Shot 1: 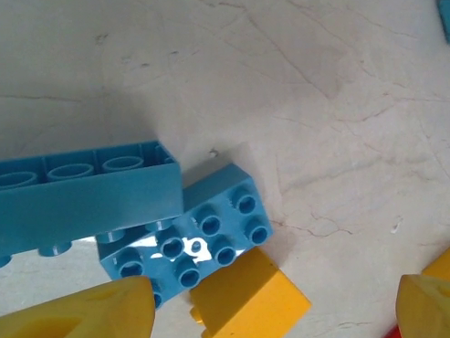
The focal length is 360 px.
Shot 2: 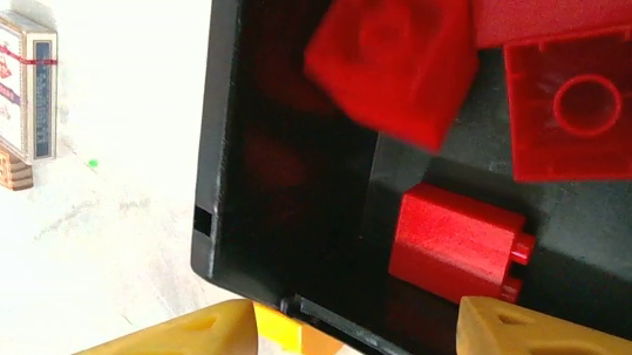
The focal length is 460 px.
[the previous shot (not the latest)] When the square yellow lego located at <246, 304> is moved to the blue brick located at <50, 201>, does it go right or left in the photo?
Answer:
Left
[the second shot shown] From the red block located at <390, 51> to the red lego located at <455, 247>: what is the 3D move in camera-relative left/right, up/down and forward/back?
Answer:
2.3 centimetres right / 5.8 centimetres down / 2.4 centimetres forward
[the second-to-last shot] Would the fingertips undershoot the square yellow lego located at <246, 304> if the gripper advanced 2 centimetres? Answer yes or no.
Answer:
Yes
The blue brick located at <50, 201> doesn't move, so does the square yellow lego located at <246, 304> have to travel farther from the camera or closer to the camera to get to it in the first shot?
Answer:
Closer
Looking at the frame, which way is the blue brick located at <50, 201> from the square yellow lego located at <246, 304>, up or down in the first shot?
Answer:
Up
